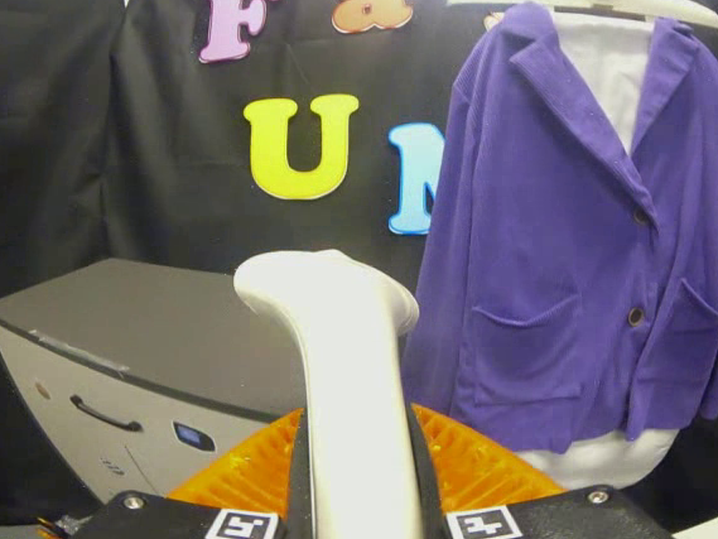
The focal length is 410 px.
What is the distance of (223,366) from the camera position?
0.38 metres

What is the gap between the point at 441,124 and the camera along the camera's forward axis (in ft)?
3.23

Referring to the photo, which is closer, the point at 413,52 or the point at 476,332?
the point at 476,332

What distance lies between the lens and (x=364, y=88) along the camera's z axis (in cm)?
100.7

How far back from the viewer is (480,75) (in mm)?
407

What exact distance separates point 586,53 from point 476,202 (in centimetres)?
24.9

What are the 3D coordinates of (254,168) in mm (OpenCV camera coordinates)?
(-292, -317, 1088)

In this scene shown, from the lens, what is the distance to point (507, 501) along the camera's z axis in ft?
0.27

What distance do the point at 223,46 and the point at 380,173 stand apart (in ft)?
2.09

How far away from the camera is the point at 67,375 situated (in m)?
0.39

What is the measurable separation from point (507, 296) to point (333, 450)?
384 mm

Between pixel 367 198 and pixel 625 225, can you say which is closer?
pixel 625 225

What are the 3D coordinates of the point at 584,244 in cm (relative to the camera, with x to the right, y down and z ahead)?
(24.8, -2.7, 40.7)

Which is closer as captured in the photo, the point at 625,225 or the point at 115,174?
the point at 625,225

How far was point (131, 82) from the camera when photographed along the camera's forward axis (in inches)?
37.65

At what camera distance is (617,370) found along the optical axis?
404mm

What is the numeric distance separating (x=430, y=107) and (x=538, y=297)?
749 mm
